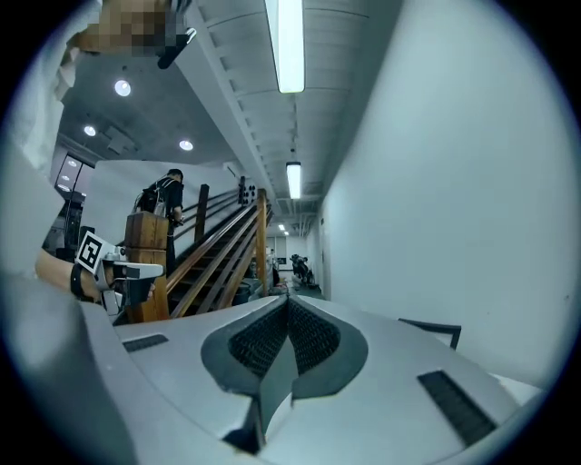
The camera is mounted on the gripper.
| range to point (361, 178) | 42.0 in |
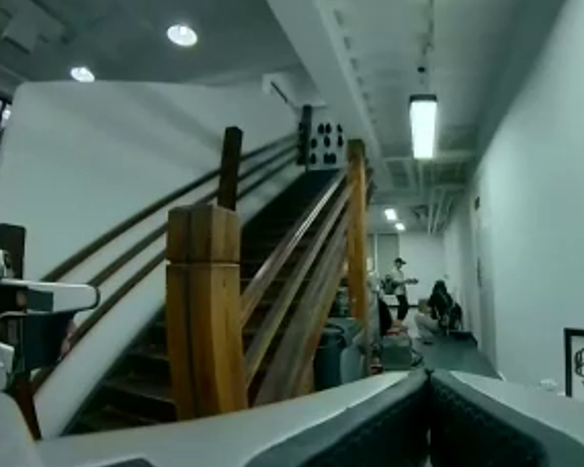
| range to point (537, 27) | 40.1 in |
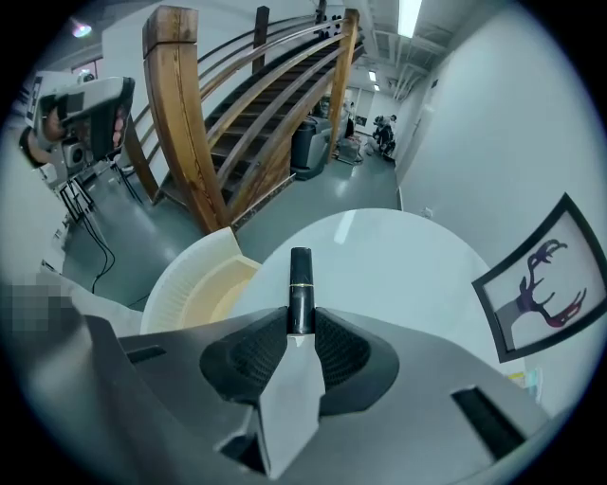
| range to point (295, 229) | 48.2 in |
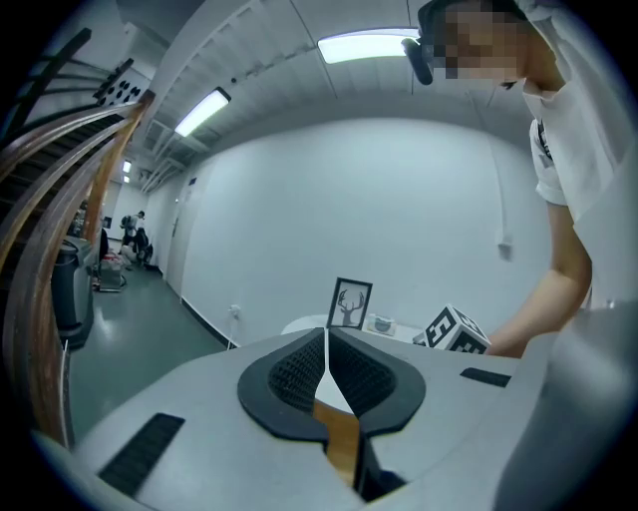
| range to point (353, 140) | 37.9 in |
